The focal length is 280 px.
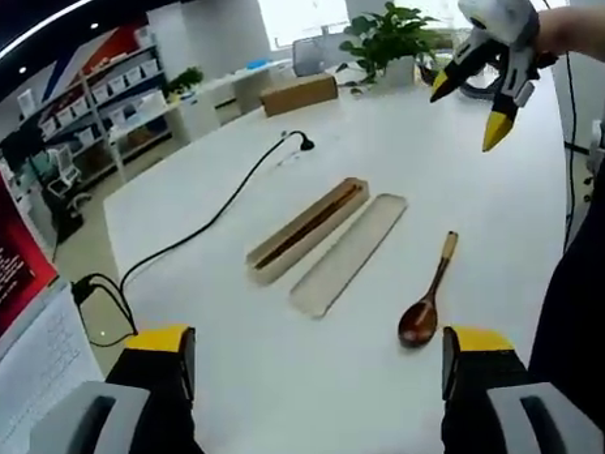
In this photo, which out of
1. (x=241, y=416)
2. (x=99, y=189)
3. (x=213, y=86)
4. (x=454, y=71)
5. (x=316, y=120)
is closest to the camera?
(x=241, y=416)

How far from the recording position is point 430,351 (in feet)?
0.796

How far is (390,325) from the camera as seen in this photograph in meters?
0.281

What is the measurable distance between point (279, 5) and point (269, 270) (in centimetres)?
414.0

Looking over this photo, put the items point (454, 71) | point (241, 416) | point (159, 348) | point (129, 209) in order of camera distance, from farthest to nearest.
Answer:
point (129, 209)
point (454, 71)
point (241, 416)
point (159, 348)

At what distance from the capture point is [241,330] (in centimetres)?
32.6

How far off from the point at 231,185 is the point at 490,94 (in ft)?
2.790

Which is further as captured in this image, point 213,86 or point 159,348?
point 213,86

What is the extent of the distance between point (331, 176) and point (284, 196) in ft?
0.336

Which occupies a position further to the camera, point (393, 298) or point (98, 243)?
point (98, 243)

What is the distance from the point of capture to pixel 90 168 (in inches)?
152.45

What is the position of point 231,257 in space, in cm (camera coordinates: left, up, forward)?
(11.5, -5.0, 43.5)

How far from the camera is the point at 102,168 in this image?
3983 millimetres

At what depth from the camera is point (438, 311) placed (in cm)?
27.4

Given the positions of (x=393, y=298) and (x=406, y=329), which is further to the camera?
(x=393, y=298)

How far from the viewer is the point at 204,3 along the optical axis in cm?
382.7

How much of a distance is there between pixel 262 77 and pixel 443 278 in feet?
11.057

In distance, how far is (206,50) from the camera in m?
4.296

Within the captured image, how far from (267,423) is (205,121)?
117.54 inches

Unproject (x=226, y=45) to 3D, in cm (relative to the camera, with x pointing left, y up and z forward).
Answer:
(155.9, 343.9, 433.2)

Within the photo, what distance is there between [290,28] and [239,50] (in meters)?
1.473

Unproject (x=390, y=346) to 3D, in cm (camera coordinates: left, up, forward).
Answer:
(-9.0, -12.8, 26.3)

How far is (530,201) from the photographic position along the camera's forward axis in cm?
33.9
